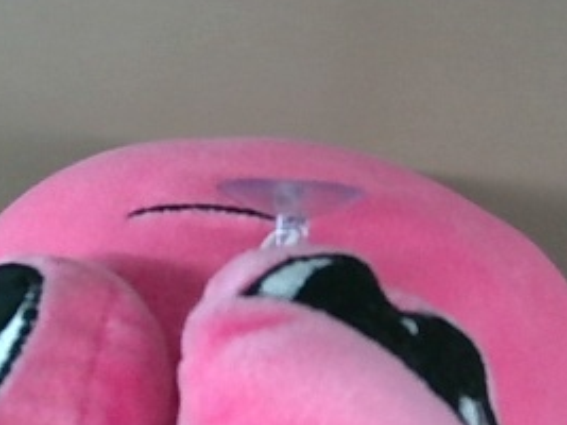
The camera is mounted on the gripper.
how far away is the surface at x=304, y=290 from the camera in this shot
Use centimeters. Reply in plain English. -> Measured from the camera, the surface at x=304, y=290 is 11.0cm away.
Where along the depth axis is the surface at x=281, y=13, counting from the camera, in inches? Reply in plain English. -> The camera is separated from the surface at x=281, y=13 by 12.2in.
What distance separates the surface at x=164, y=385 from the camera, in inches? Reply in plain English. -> In this image, the depth of the surface at x=164, y=385 is roughly 4.6in.
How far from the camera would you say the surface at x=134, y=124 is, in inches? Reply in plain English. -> From the lens, the surface at x=134, y=124 is about 12.8in away.
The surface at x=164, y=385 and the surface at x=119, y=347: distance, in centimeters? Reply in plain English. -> As the crow flies, the surface at x=164, y=385 to the surface at x=119, y=347 is 0.9cm.
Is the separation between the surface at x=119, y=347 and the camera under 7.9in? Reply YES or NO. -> YES
